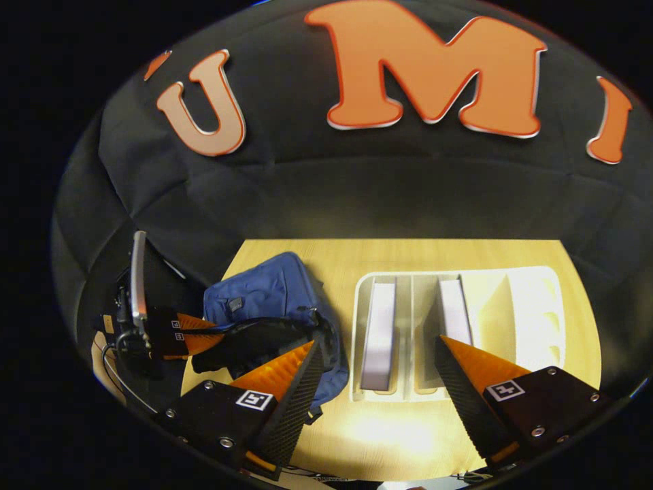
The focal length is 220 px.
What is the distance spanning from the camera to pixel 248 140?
381 millimetres

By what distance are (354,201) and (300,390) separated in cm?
46.5

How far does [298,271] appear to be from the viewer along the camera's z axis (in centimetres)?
48.6

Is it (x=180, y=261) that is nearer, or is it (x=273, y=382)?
(x=273, y=382)

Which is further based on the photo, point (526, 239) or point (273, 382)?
point (526, 239)

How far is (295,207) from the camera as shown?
572mm

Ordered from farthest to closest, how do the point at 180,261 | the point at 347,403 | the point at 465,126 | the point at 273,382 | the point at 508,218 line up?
1. the point at 180,261
2. the point at 508,218
3. the point at 347,403
4. the point at 465,126
5. the point at 273,382

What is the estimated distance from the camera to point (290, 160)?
0.420 m

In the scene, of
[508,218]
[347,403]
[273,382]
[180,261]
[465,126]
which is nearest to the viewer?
[273,382]

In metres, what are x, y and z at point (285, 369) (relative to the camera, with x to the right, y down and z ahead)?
(-0.027, 0.080, 0.106)

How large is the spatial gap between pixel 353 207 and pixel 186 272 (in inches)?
26.95

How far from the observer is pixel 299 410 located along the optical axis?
0.265 feet

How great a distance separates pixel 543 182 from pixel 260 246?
858 millimetres

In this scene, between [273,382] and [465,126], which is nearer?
[273,382]

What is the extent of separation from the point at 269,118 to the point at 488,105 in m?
0.370

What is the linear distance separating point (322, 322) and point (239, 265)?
0.437 meters

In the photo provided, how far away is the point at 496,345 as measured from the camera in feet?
0.856

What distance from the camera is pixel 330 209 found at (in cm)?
55.2

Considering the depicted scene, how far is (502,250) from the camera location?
48.0 cm

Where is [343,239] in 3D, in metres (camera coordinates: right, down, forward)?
(0.053, -0.020, 0.672)

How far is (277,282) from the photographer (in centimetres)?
48.2

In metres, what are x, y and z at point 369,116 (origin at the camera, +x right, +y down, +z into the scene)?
(0.058, -0.235, 0.292)

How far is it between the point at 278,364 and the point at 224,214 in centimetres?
57.2
